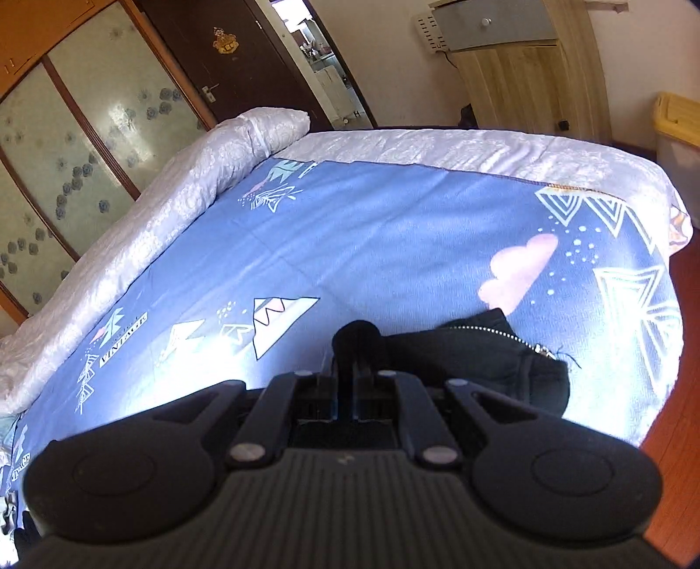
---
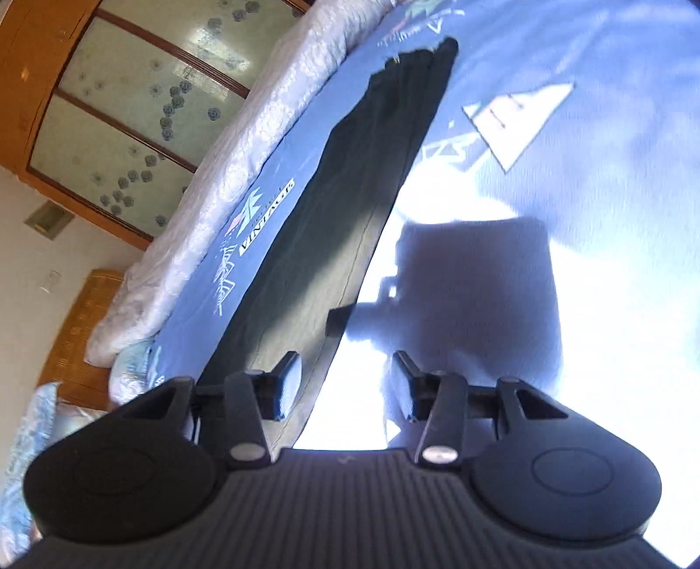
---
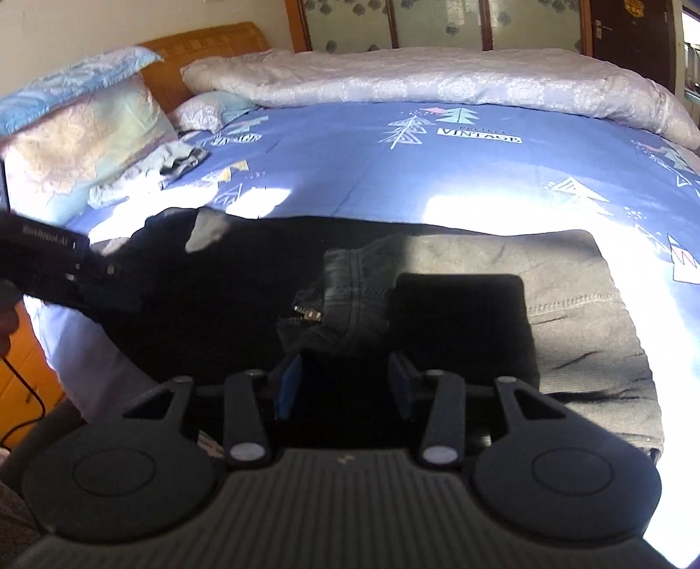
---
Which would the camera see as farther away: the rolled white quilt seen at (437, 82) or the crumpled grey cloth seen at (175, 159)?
The rolled white quilt.
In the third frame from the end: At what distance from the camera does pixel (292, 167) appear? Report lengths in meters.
Approx. 0.752 metres.
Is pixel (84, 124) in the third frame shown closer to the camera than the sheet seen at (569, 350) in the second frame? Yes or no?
No.
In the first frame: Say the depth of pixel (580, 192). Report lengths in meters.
Approx. 0.237 metres.
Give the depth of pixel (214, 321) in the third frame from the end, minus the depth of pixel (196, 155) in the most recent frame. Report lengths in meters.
-0.242 metres.
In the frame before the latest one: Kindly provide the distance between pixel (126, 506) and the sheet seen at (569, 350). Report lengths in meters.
Approx. 0.173 metres.
